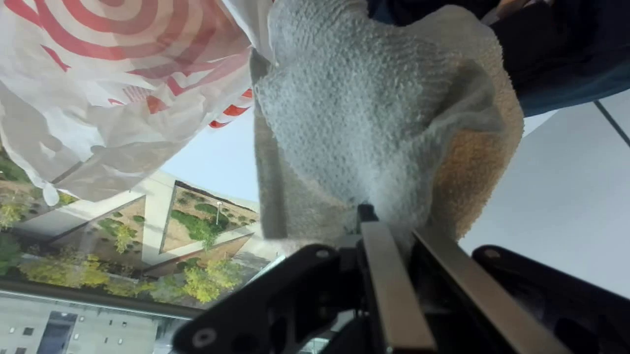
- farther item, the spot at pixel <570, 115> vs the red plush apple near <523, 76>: No red plush apple visible.
- depth at the towel near <355, 107>: 14.7 cm.
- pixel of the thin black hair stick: Can't see any thin black hair stick.
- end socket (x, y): Can't see any end socket.
